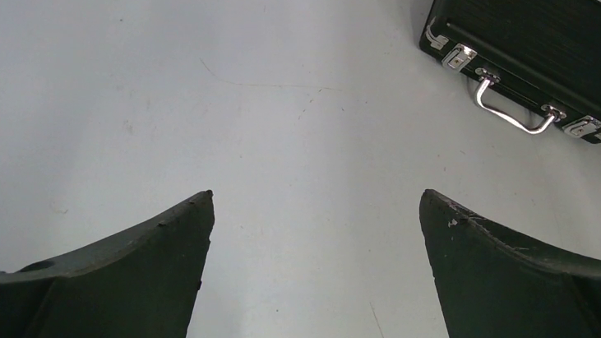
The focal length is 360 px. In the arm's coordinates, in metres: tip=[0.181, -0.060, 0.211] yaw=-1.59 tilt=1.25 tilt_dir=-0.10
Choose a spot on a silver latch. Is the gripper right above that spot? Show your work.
Silver latch: pixel (461, 55)
Going straight down, the gripper lands at: (263, 253)
Offset right in the picture ~ 0.232 m
Offset up in the picture ~ 0.245 m
Picture right, in the arm's axes = (cos(yaw), sin(yaw)) = (cos(-1.59), sin(-1.59)) = (-0.019, -1.000)
Picture up, in the arm's axes = (-sin(yaw), cos(yaw)) = (1.000, -0.019)
Move = offset right * picture right + offset up * picture up = 0.232 * (-0.019, -1.000) + 0.245 * (1.000, -0.019) = (0.241, -0.237) m
Target = tip + move = (0.181, -0.060) + (0.241, -0.237) = (0.422, -0.297) m
Length of the move = sqrt(0.241**2 + (-0.237)**2) = 0.338 m
Lined up (within 0.02 m)? 0.338 >= 0.02, so no
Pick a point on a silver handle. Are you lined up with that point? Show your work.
Silver handle: pixel (507, 117)
Going straight down, the gripper lands at: (263, 253)
Offset right in the picture ~ 0.312 m
Offset up in the picture ~ 0.181 m
Picture right, in the arm's axes = (cos(yaw), sin(yaw)) = (cos(-1.59), sin(-1.59)) = (-0.019, -1.000)
Picture up, in the arm's axes = (-sin(yaw), cos(yaw)) = (1.000, -0.019)
Move = offset right * picture right + offset up * picture up = 0.312 * (-0.019, -1.000) + 0.181 * (1.000, -0.019) = (0.175, -0.315) m
Target = tip + move = (0.181, -0.060) + (0.175, -0.315) = (0.356, -0.375) m
Length of the move = sqrt(0.175**2 + (-0.315)**2) = 0.360 m
Lined up (within 0.02 m)? 0.360 >= 0.02, so no
